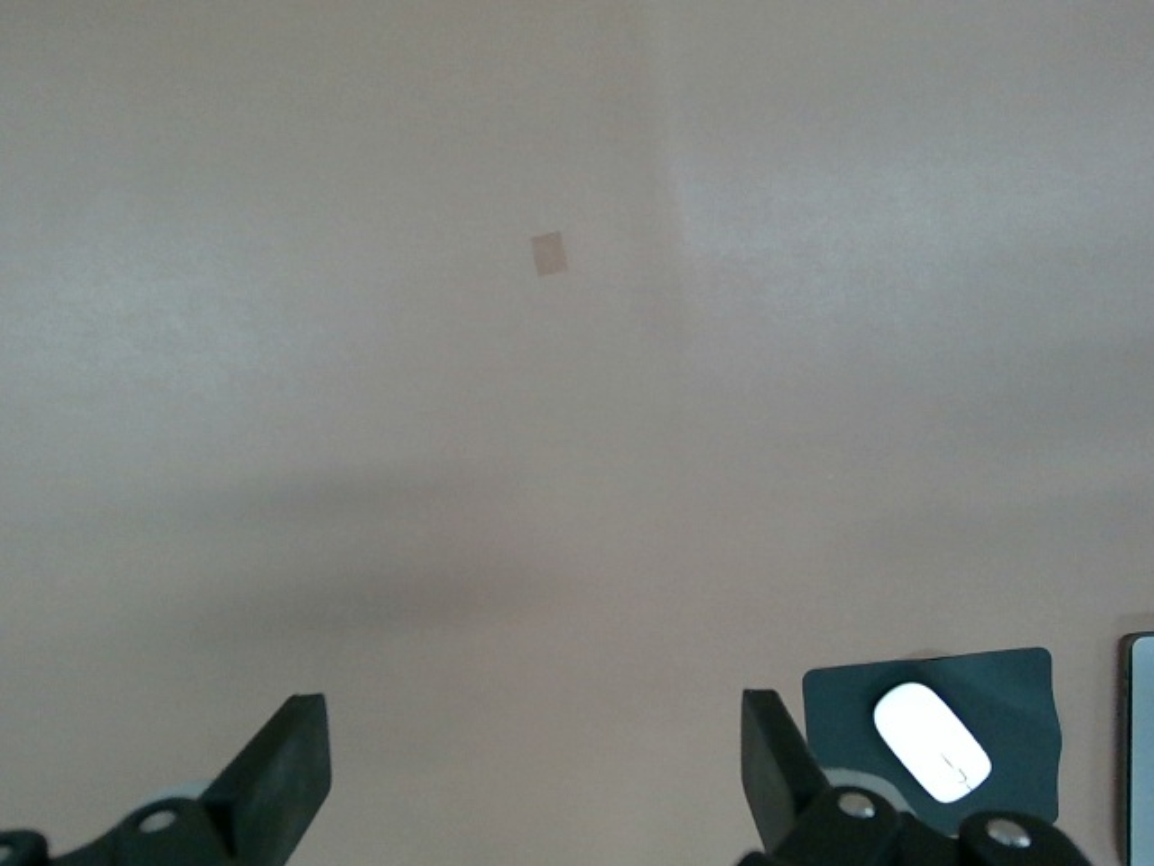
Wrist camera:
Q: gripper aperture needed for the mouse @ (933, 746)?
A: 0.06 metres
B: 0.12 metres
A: A
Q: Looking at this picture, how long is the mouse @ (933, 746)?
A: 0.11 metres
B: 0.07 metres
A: A
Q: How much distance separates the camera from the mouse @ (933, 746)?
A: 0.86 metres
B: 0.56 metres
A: B
